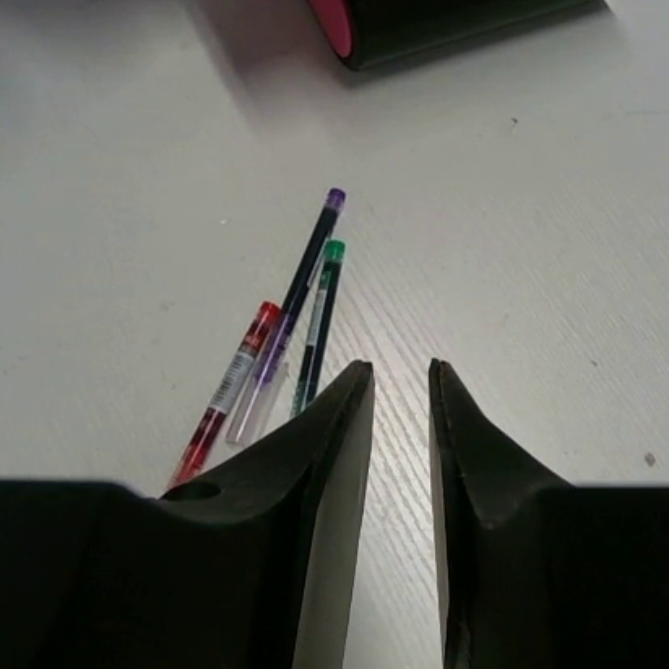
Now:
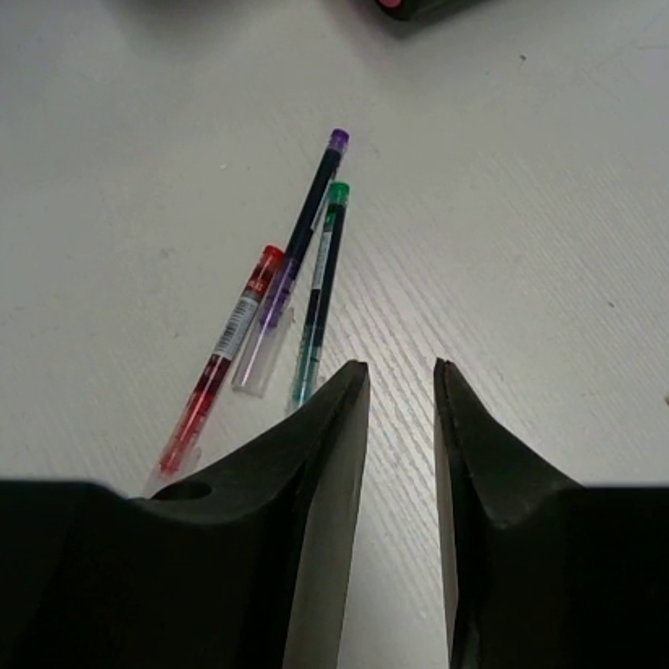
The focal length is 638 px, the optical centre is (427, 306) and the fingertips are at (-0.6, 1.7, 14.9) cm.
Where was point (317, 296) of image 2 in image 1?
[311, 352]
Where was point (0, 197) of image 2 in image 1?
[3, 247]
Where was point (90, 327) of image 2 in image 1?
[89, 378]
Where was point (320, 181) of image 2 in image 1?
[317, 238]
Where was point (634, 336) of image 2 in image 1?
[616, 395]
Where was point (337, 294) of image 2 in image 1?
[331, 350]
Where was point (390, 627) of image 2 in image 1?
out of view
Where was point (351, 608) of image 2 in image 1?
[350, 643]
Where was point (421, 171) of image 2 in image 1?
[413, 229]
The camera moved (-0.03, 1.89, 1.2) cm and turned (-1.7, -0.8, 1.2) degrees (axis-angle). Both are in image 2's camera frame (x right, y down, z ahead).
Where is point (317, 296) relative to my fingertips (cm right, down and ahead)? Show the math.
In image 1: (311, 352)
Lens distortion: small
Corrected for the turn = (311, 352) rotated by (1.7, 0.8, -1.2) degrees = (321, 335)
Disparity in y = 335 - 296 = 39 px
Pixels from centre = 335 - 306 = 29 px
Depth = (focal length * move down - pixels from centre * move ahead) / disparity = (638 * 1.89 - 29 * 1.2) / 39 = (1205.82 - 34.8) / 39 = 1171.02 / 39 = 30.0 cm
Right of the camera = (x - centre x) * depth / focal length = (317 - 427) * 30.0 / 638 = -5.2 cm
Down from the camera = (y - centre y) * depth / focal length = (296 - 306) * 30.0 / 638 = -0.5 cm
From the fingertips = (right, down, depth) - fingertips = (-5.2, -0.5, 30.0) - (-0.6, 1.7, 14.9) = (-4.6, -2.2, 15.1) cm
Between the fingers? no
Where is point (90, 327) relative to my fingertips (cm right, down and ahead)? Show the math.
In image 1: (89, 378)
Lens distortion: small
Corrected for the turn = (89, 378) rotated by (1.7, 0.8, -1.2) degrees = (103, 365)
Disparity in y = 365 - 327 = 38 px
Pixels from centre = 365 - 306 = 59 px
Depth = (focal length * move down - pixels from centre * move ahead) / disparity = (638 * 1.89 - 59 * 1.2) / 38 = (1205.82 - 70.8) / 38 = 1135.02 / 38 = 29.9 cm
Right of the camera ~ -15.9 cm
Down from the camera ~ 1.0 cm
From the fingertips = (right, down, depth) - fingertips = (-15.9, 1.0, 29.9) - (-0.6, 1.7, 14.9) = (-15.3, -0.7, 15.0) cm
Between the fingers? no
